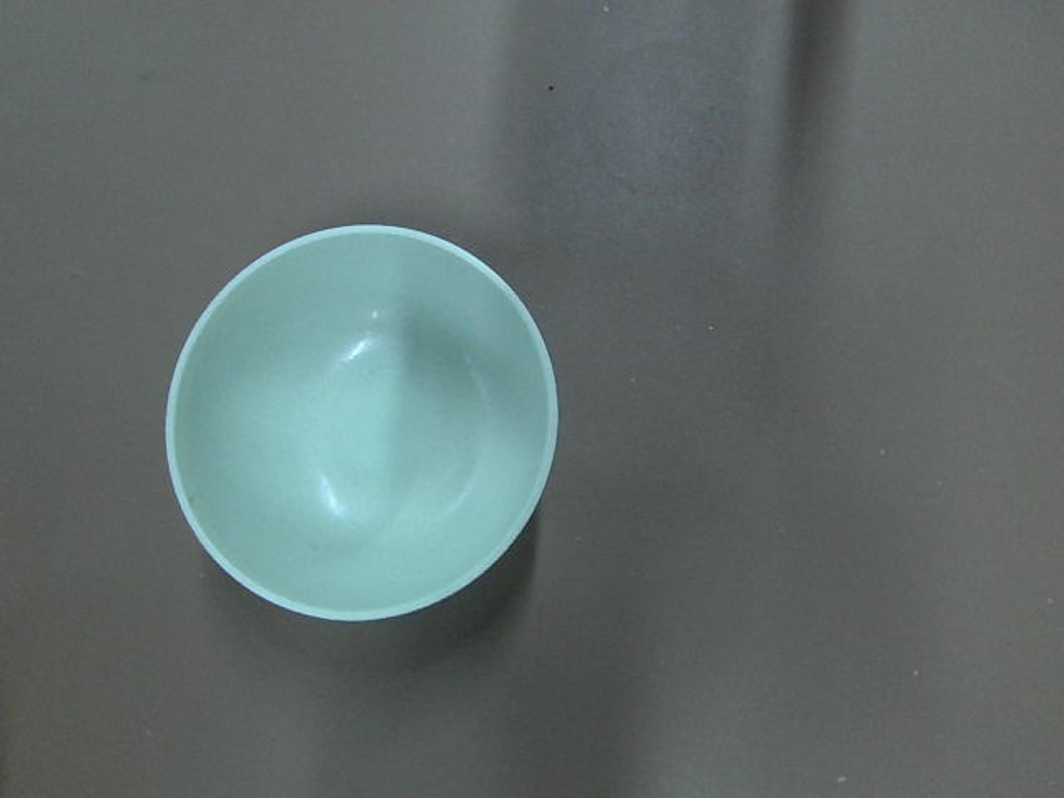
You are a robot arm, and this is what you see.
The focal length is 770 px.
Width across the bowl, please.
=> ~13.3 cm.
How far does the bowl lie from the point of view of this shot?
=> ~31.2 cm.
